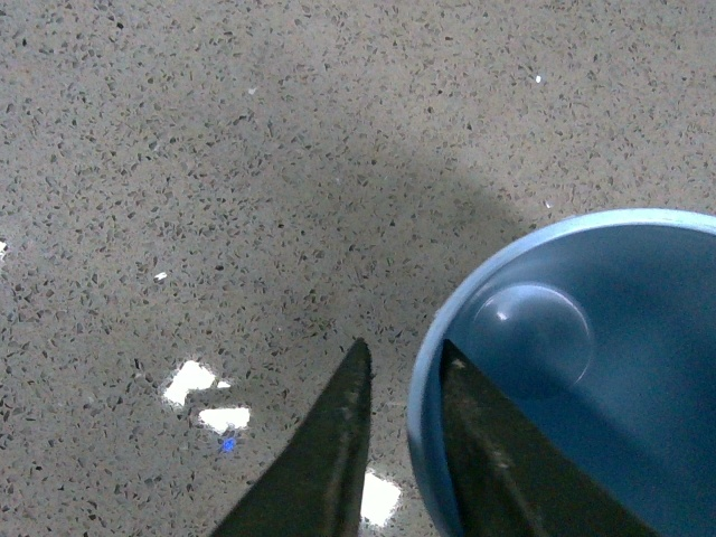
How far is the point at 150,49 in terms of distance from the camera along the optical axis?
17.3 centimetres

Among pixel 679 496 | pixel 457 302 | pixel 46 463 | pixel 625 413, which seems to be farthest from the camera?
pixel 46 463

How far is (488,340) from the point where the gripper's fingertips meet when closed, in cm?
6.2

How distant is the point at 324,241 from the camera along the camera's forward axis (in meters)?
0.176

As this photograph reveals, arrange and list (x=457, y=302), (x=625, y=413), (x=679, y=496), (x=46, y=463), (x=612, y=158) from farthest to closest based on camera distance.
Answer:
1. (x=612, y=158)
2. (x=46, y=463)
3. (x=625, y=413)
4. (x=679, y=496)
5. (x=457, y=302)

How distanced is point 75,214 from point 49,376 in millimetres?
59

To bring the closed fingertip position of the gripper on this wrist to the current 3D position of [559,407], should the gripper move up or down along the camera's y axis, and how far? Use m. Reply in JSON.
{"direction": "down", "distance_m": 0.026}

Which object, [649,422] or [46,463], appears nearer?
[649,422]

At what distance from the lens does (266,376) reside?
16.8cm

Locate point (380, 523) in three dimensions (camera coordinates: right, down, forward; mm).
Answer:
(9, 95, 170)

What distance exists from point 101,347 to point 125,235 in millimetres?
42

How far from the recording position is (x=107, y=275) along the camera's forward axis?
0.534 feet

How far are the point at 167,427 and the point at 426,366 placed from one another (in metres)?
0.120

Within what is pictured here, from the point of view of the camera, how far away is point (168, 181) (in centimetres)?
16.9

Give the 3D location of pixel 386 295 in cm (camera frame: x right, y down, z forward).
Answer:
(1.2, 0.8, 17.7)

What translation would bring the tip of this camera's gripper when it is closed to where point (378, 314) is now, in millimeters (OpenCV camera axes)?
(-2, -3, 74)

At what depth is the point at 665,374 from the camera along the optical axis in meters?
0.127

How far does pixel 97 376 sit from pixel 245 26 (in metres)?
0.147

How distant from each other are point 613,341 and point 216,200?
0.147m

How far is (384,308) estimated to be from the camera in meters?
0.177

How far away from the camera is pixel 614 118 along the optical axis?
0.203 meters

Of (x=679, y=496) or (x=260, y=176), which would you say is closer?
(x=679, y=496)

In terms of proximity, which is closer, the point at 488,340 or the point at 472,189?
the point at 488,340

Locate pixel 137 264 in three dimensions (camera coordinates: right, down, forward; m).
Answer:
(-0.081, -0.004, 0.164)

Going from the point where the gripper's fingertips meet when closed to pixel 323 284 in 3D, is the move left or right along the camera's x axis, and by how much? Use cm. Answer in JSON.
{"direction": "left", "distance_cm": 2.3}

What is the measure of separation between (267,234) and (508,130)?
0.113 m

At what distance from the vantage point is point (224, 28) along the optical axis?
0.178m
